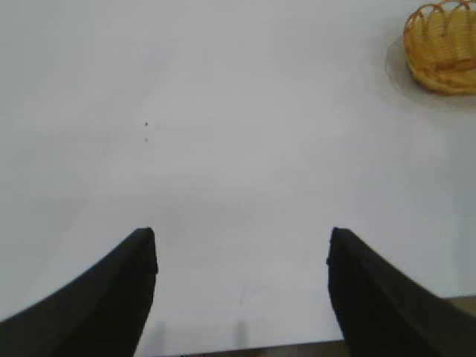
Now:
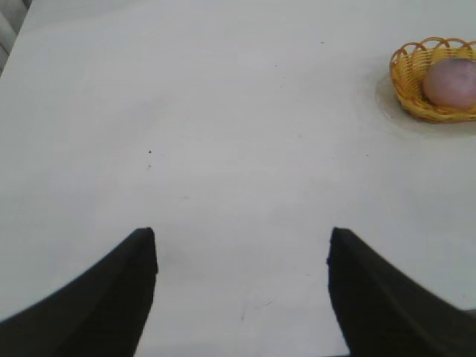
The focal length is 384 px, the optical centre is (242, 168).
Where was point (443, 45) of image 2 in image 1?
[463, 7]
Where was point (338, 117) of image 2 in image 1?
[344, 88]
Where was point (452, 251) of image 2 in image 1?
[455, 235]
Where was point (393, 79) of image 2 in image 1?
[407, 47]
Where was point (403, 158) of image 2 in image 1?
[411, 135]
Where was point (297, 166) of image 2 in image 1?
[299, 142]
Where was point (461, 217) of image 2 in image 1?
[467, 199]
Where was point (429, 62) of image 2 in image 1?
[446, 27]
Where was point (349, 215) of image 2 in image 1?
[351, 195]
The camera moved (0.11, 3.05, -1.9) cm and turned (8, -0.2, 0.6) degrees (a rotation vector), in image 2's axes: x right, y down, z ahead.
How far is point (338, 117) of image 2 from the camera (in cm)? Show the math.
Same point in image 1: (344, 88)
Lens distortion: small
Corrected for the turn = (344, 88) rotated by (-8, 0.2, -0.6) degrees = (343, 142)
Shift in y = 142 - 117 = 25 px
Pixels from centre = 142 - 168 = -26 px
Depth = (focal length * move down - pixels from centre * move ahead) / shift = (384 * 3.05 - (-26) * (-1.9)) / 25 = (1171.2 - 49.4) / 25 = 1121.8 / 25 = 44.9 cm
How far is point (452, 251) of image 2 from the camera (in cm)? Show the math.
Same point in image 1: (455, 235)
Lens distortion: small
Corrected for the turn = (455, 235) rotated by (-8, 0.2, -0.6) degrees = (465, 290)
Shift in y = 290 - 251 = 39 px
Pixels from centre = 290 - 168 = 122 px
Depth = (focal length * move down - pixels from centre * move ahead) / shift = (384 * 3.05 - 122 * (-1.9)) / 39 = (1171.2 - (-231.8)) / 39 = 1403 / 39 = 36.0 cm
